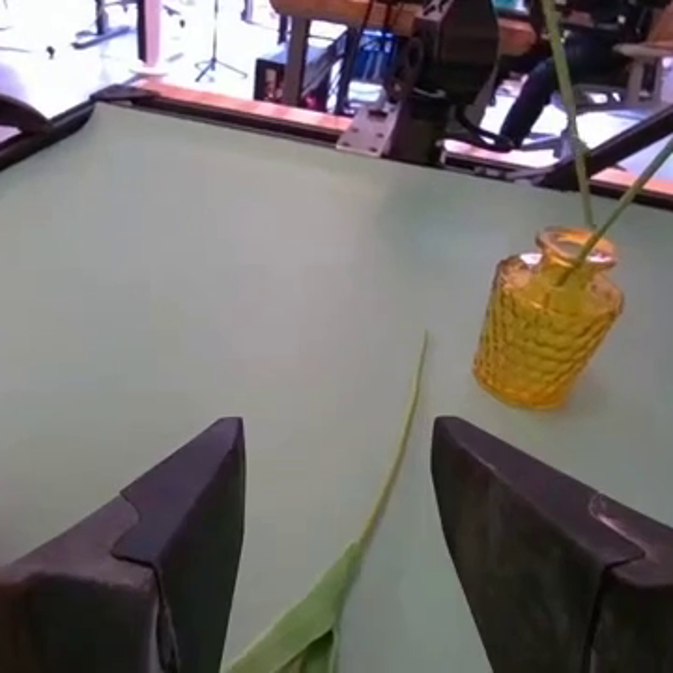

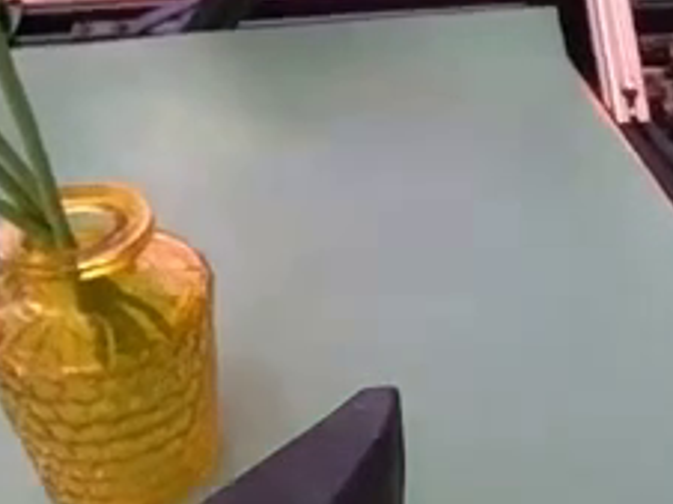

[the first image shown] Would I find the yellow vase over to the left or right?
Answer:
right
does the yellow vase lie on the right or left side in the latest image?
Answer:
left
